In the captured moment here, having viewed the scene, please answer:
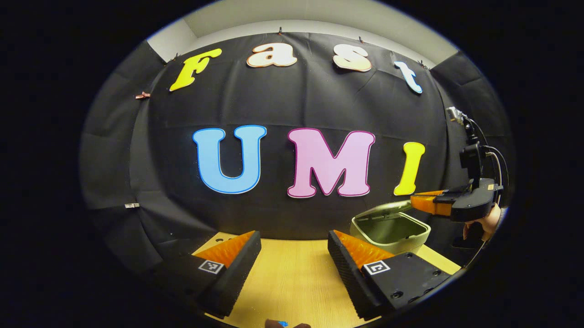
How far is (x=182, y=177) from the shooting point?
1.823ft

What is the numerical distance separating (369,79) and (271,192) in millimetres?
744

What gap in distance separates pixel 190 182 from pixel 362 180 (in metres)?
0.77

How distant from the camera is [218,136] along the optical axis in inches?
20.16

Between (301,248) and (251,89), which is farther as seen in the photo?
(301,248)

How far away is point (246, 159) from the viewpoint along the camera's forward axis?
53.6 cm

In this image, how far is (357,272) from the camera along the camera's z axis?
62mm

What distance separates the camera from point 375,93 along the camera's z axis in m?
0.51

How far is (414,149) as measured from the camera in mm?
525

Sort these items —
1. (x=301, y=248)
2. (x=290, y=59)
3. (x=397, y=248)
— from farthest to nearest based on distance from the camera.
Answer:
(x=301, y=248) > (x=290, y=59) > (x=397, y=248)

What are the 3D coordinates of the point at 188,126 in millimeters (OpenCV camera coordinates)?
(-463, -213, 503)

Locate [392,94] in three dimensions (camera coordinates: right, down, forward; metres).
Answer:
(0.487, -0.414, 0.499)

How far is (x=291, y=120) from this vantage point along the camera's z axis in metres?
0.52

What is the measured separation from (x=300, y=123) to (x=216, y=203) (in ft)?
1.79

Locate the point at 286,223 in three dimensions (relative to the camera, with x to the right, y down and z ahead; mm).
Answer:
(-26, 288, 625)

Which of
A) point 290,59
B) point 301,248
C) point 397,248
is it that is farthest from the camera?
point 301,248

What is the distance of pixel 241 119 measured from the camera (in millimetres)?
505

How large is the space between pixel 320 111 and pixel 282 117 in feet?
0.49

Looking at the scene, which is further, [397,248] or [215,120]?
[215,120]

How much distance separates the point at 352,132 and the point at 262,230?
0.65 metres

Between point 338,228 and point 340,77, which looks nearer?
point 340,77

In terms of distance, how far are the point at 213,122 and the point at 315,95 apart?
1.394 feet

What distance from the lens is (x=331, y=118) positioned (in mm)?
521
